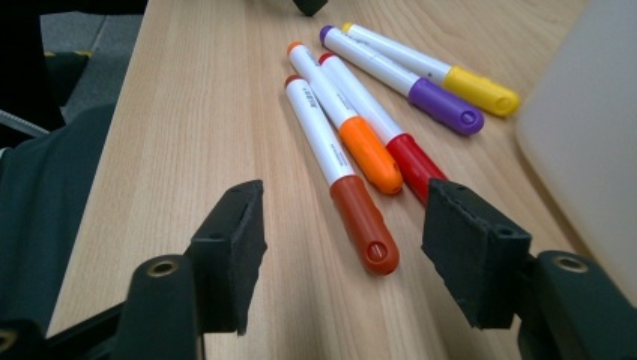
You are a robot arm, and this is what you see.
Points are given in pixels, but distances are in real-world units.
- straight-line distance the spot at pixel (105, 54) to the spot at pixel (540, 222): 155.5 centimeters.
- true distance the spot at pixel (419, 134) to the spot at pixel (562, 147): 7.1 centimeters.
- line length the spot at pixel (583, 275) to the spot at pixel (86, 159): 30.7 centimeters.
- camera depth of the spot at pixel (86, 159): 25.7 centimeters.
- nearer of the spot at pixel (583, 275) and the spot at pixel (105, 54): The spot at pixel (583, 275).
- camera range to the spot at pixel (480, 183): 17.6 centimeters.
